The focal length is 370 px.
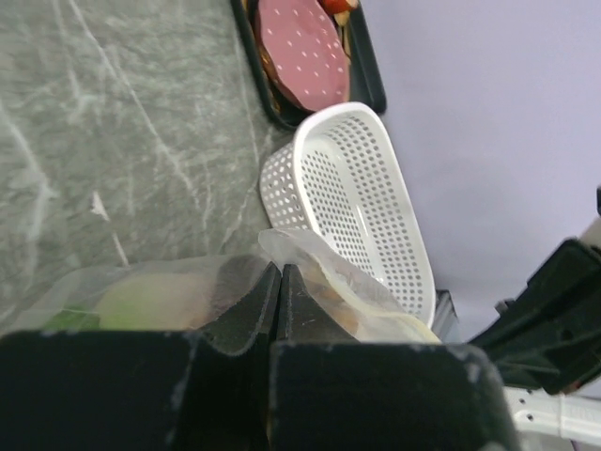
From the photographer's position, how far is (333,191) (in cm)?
56.3

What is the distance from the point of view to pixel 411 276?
60.5 cm

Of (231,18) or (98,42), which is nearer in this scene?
(98,42)

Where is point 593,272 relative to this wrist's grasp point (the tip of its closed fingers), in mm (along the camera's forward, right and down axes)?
(84, 194, 11)

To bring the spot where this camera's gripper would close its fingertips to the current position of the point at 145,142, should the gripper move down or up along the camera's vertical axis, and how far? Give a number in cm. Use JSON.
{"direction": "up", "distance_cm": 9.9}

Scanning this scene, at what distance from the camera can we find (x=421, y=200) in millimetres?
824

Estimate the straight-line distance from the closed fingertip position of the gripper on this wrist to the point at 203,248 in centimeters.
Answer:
25.1

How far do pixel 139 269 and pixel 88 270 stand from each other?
4.1 cm

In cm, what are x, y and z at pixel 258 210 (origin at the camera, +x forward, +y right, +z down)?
(44.7, -4.9, -2.1)

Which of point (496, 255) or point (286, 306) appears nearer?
point (286, 306)

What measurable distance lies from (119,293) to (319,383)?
31.5 centimetres

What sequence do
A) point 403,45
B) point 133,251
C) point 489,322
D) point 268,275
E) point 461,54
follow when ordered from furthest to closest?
point 489,322 > point 403,45 > point 461,54 > point 133,251 > point 268,275

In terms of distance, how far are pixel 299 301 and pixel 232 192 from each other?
33.5 cm

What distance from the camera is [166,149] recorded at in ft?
1.197

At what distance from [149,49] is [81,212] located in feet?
0.598

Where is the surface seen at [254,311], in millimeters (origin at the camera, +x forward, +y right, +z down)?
(93, -11, 21)

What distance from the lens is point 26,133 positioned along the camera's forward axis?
27.7 centimetres

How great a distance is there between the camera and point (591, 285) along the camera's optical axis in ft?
0.777

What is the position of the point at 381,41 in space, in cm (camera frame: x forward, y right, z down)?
(74.3, 16.8, -37.9)

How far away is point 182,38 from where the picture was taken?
1.307ft

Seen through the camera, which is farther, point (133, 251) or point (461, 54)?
point (461, 54)

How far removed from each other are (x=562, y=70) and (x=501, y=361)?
57.9cm

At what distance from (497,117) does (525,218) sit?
205 mm

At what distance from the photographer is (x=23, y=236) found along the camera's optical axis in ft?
0.878

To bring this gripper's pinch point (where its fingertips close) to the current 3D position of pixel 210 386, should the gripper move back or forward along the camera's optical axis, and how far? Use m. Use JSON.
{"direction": "back", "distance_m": 0.105}

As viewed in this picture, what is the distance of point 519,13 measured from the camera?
0.604 meters

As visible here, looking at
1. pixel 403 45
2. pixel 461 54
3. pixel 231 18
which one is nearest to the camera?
pixel 231 18
